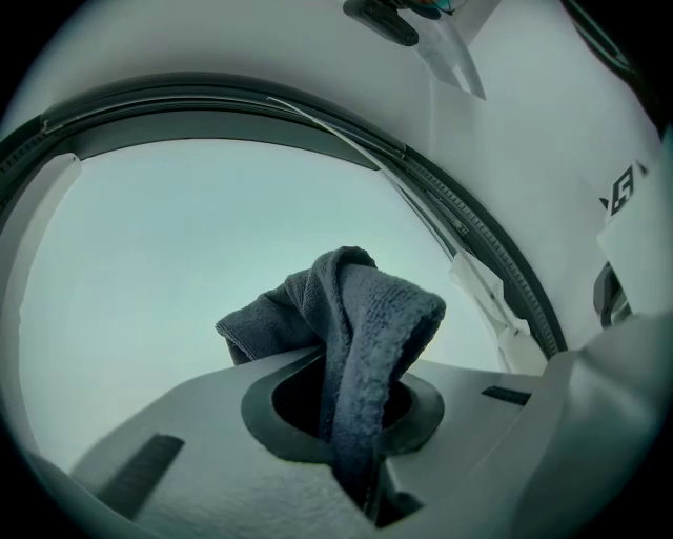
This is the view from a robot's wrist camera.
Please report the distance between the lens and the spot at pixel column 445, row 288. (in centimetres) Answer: 28.2 centimetres
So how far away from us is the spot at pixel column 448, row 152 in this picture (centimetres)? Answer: 33.4 centimetres
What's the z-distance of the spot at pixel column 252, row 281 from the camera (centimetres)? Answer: 14.3 centimetres
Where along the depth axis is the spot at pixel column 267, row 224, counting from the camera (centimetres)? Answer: 18.1 centimetres
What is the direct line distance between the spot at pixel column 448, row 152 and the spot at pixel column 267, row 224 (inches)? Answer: 20.0 inches
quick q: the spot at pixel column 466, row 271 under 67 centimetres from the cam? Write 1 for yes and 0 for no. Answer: 1
